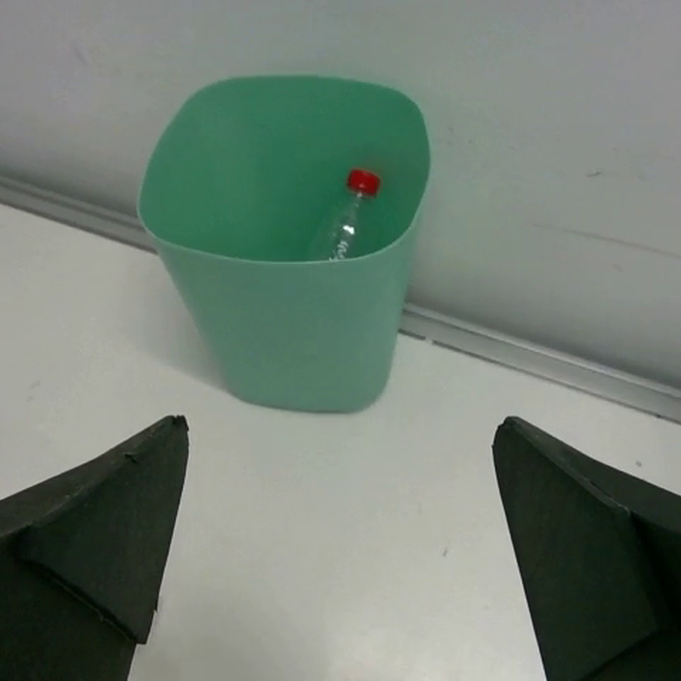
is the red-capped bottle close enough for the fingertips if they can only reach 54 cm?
Yep
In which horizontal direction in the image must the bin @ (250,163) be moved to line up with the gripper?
right
